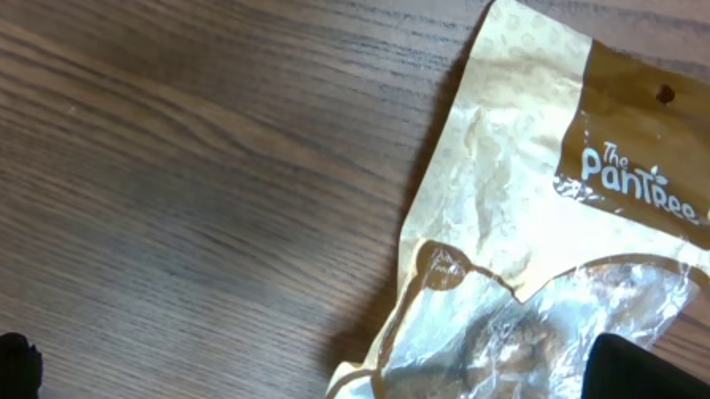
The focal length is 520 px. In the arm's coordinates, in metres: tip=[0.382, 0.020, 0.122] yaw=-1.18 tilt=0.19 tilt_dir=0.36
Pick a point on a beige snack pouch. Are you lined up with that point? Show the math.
Beige snack pouch: at (612, 185)
Going straight down, the gripper lands at: (299, 182)
Gap right in the picture ≈ 0.118 m
Gap up in the picture ≈ 0.006 m
Picture right, in the arm's axes = (cos(yaw), sin(yaw)) = (cos(-1.18), sin(-1.18)) = (0.381, -0.925)
Picture up, in the arm's axes = (-sin(yaw), cos(yaw)) = (0.925, 0.381)
Move = gap right × picture right + gap up × picture up = 0.118 × (0.381, -0.925) + 0.006 × (0.925, 0.381) = (0.051, -0.107) m
New position = tip + move = (0.382, 0.020) + (0.051, -0.107) = (0.433, -0.087) m
Distance to move = √(0.051² + (-0.107)²) = 0.119 m
Lined up (within 0.02 m)? 0.119 ≥ 0.02, so no
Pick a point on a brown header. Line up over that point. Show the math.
Brown header: at (647, 145)
Going straight down, the gripper lands at: (299, 182)
Gap right in the picture ≈ 0.133 m
Gap up in the picture ≈ 0.021 m
Picture right, in the arm's axes = (cos(yaw), sin(yaw)) = (cos(-1.18), sin(-1.18)) = (0.381, -0.925)
Picture up, in the arm's axes = (-sin(yaw), cos(yaw)) = (0.925, 0.381)
Move = gap right × picture right + gap up × picture up = 0.133 × (0.381, -0.925) + 0.021 × (0.925, 0.381) = (0.070, -0.115) m
New position = tip + move = (0.382, 0.020) + (0.070, -0.115) = (0.452, -0.095) m
Distance to move = √(0.070² + (-0.115)²) = 0.135 m
Lined up to begin with (within 0.02 m)? 0.135 ≥ 0.02, so no
